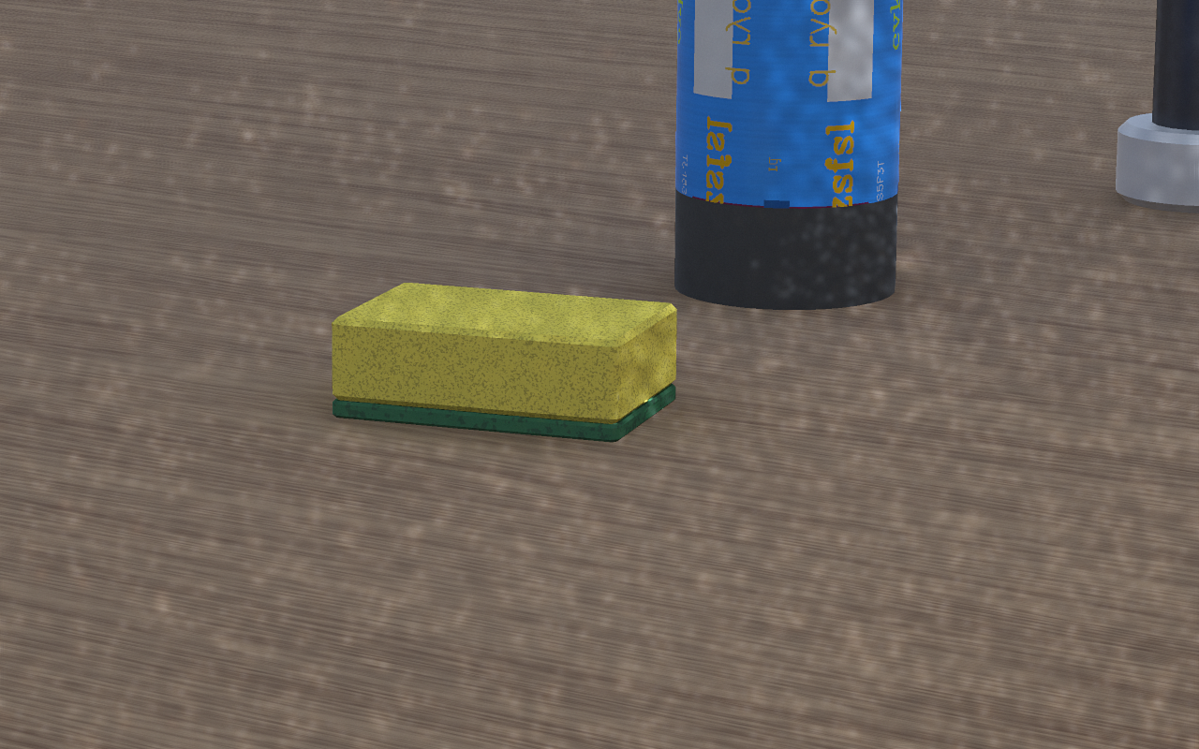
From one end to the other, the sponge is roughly twelve centimetres.
